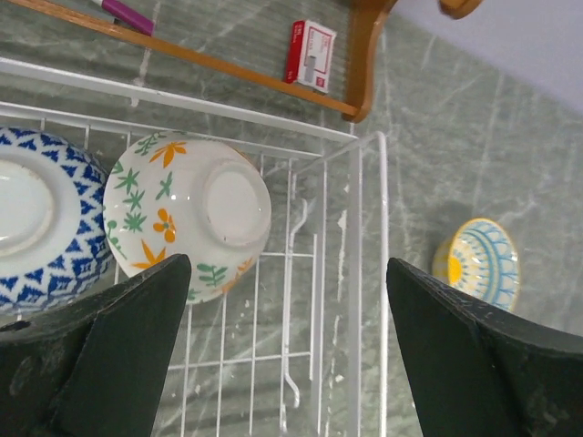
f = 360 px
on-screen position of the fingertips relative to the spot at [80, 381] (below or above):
above
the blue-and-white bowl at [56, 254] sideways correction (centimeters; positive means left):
+12.7
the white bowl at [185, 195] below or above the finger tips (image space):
above
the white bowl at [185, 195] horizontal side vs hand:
left
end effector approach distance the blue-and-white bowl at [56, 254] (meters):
0.024
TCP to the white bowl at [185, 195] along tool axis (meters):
0.058
